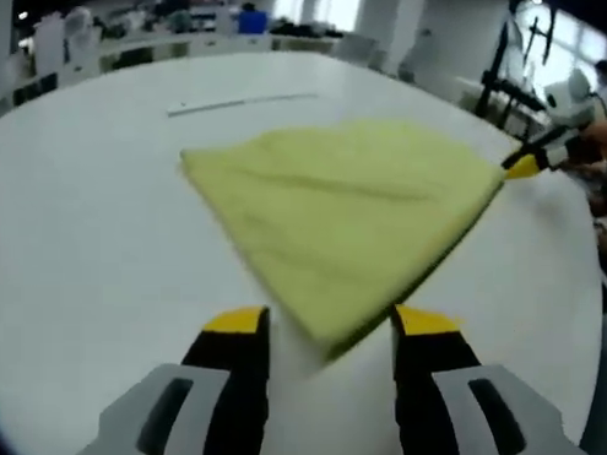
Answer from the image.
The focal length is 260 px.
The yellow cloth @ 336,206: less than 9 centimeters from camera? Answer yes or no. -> No
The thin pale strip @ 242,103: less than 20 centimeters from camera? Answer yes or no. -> No
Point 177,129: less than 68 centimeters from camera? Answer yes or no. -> Yes
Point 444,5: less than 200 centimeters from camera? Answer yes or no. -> No
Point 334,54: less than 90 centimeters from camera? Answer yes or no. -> No
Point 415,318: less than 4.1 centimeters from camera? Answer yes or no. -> No
